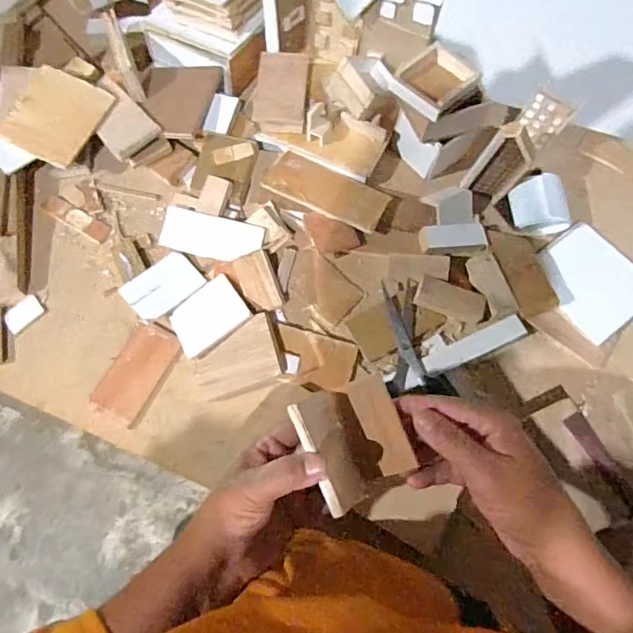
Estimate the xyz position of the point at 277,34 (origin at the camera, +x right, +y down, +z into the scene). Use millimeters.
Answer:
(-45, -318, 526)

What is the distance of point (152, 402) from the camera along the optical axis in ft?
1.560

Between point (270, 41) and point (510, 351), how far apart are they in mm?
428

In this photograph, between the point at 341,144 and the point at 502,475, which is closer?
the point at 502,475

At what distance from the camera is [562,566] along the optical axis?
301mm

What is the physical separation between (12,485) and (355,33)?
129.8 cm

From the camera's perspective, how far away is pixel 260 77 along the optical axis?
0.534m

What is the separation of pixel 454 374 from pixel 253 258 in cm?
23.0

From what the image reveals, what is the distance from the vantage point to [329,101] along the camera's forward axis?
1.827ft

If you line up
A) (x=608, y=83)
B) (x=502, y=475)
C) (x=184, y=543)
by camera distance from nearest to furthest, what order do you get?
(x=502, y=475) → (x=184, y=543) → (x=608, y=83)

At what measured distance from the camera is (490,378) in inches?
19.39

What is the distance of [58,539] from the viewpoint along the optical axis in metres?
1.192

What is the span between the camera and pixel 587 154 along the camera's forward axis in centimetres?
57.3

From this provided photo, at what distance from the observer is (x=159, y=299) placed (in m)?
0.495

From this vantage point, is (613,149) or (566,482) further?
(613,149)

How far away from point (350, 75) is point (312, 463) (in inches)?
15.86

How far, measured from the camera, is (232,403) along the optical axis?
475 millimetres

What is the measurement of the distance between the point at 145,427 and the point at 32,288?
20.4 centimetres

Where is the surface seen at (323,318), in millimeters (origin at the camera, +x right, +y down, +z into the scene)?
(5, 1, 506)

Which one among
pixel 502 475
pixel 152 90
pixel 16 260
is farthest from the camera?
pixel 152 90

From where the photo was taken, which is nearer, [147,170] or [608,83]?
[147,170]

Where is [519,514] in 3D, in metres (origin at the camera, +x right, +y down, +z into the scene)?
(0.120, 0.117, 0.308)

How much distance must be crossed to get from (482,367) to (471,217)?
0.163 m
